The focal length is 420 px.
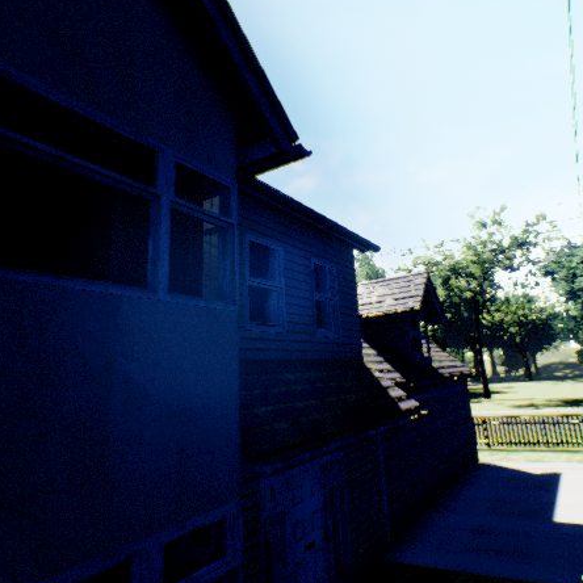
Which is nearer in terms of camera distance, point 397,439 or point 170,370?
point 170,370

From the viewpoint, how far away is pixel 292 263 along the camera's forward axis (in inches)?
317

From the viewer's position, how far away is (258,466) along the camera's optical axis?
461 centimetres

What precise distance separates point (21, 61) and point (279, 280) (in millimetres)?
4928

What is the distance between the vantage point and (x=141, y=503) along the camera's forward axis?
363 cm

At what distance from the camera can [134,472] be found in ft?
11.9

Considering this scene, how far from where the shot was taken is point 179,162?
4470mm

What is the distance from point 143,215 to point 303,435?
323 centimetres

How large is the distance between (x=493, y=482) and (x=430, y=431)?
309 cm

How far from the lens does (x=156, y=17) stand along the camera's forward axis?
4.50 meters

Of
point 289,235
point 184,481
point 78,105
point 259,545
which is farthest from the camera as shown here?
point 289,235

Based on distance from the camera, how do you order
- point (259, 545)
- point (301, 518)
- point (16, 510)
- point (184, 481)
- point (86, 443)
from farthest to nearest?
1. point (301, 518)
2. point (259, 545)
3. point (184, 481)
4. point (86, 443)
5. point (16, 510)

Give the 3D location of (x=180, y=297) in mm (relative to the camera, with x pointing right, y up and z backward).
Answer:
(-1057, -35, -4226)

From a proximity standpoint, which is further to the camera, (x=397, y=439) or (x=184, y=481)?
(x=397, y=439)

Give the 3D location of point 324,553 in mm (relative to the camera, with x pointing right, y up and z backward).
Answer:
(615, -4432, -7544)

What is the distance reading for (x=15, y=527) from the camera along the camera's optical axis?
2.93 metres

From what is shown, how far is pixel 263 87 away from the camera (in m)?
4.99

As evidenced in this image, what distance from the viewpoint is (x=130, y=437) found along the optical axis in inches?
143

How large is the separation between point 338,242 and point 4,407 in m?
7.68

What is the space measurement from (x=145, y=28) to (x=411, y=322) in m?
12.0

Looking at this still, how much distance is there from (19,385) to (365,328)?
39.4 feet

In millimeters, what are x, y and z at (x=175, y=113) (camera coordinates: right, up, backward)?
(-1236, 1934, -4526)

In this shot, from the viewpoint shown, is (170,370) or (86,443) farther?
(170,370)
